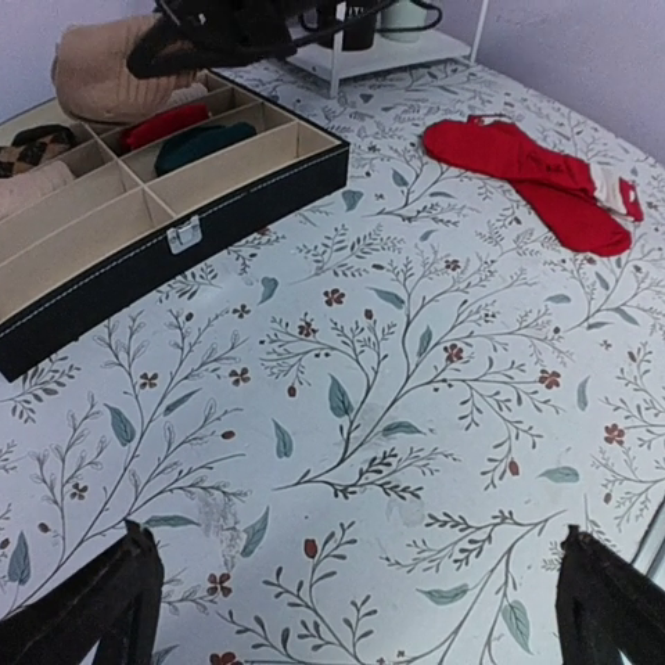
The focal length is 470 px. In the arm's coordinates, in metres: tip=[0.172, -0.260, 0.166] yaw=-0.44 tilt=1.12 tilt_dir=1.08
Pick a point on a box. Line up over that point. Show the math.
Box: at (63, 263)
Where the gripper would land: (323, 612)
Gap right in the picture ≈ -0.218 m
Gap up in the picture ≈ 0.222 m
Picture right, in the arm's axes = (cos(yaw), sin(yaw)) = (cos(-0.44), sin(-0.44)) = (0.905, -0.426)
Picture up, in the arm's axes = (-sin(yaw), cos(yaw)) = (0.426, 0.905)
Move = gap right × picture right + gap up × picture up = -0.218 × (0.905, -0.426) + 0.222 × (0.426, 0.905) = (-0.103, 0.294) m
Target = tip + move = (0.172, -0.260) + (-0.103, 0.294) = (0.069, 0.034) m
Length of the move = √((-0.103)² + 0.294²) = 0.312 m
Lined up before the move (within 0.02 m)? 0.312 ≥ 0.02, so no
